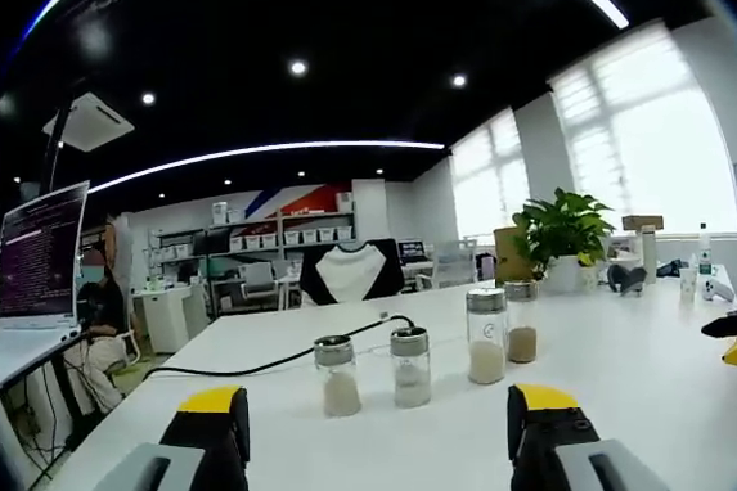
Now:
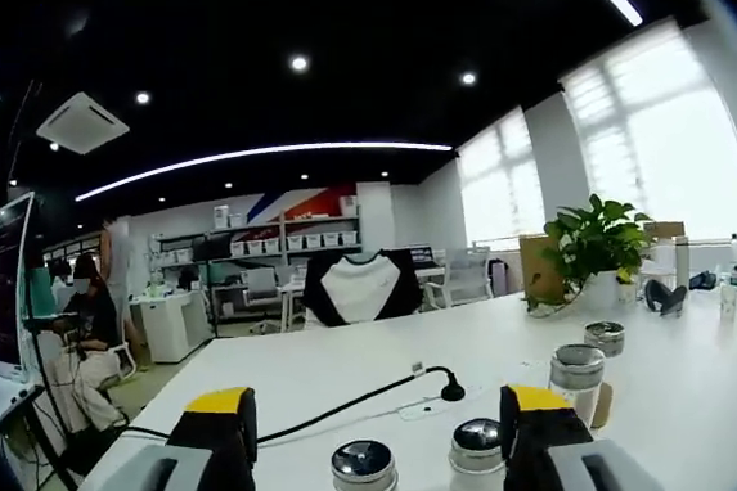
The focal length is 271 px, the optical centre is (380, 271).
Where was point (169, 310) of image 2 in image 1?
[170, 302]
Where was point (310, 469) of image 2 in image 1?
[301, 382]
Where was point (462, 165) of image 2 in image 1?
[454, 163]
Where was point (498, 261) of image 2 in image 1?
[487, 255]
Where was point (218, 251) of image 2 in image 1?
[217, 245]
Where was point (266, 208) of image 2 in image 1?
[264, 205]
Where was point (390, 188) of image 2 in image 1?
[384, 185]
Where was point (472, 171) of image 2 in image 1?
[464, 169]
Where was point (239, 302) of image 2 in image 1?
[237, 296]
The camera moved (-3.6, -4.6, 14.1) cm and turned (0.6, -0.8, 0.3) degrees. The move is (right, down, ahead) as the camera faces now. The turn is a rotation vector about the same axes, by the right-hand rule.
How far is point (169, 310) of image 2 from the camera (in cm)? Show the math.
Same point in image 1: (170, 302)
Lens distortion: too large to triangulate
Depth by eye ≈ 229.9 cm
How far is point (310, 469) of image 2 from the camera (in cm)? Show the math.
Same point in image 1: (301, 382)
Lens distortion: too large to triangulate
Depth by eye ≈ 23.1 cm
